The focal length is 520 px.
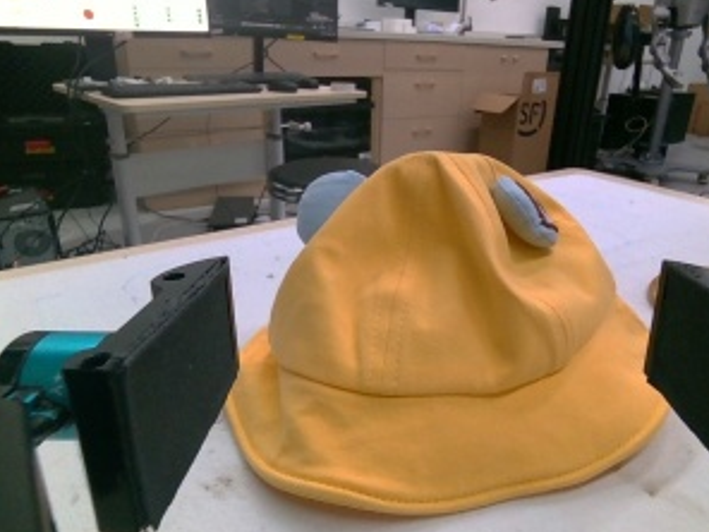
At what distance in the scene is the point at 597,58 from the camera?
53.12 inches

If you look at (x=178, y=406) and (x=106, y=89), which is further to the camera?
(x=106, y=89)

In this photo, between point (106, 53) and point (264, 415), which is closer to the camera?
point (264, 415)

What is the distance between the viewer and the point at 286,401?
225mm

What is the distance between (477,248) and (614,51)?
4.173 m

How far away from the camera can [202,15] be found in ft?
5.513

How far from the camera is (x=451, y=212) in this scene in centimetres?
23.9

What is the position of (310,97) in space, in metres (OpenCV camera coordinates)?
(-0.131, -0.511, 1.582)

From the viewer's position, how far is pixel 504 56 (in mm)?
3277

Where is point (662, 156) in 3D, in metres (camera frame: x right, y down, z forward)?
(2.141, -0.758, 3.451)

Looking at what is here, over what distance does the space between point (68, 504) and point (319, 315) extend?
0.117 meters

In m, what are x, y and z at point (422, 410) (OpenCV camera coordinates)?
(0.027, 0.057, 0.205)

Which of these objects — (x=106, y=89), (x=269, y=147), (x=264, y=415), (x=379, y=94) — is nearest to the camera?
(x=264, y=415)

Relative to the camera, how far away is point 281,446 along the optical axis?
0.217m

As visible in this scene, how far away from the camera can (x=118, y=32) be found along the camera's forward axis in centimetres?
156.4

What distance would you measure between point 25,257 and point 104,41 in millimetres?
697

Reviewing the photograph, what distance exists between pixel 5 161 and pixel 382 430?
9.063ft

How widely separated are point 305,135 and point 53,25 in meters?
1.466

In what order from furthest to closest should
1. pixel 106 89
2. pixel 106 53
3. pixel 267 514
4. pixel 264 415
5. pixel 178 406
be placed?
pixel 106 53 > pixel 106 89 > pixel 264 415 > pixel 267 514 > pixel 178 406

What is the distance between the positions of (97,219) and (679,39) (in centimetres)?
353.7

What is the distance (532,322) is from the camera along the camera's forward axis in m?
0.207

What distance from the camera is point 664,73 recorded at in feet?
10.432

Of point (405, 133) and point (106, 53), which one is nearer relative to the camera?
point (106, 53)
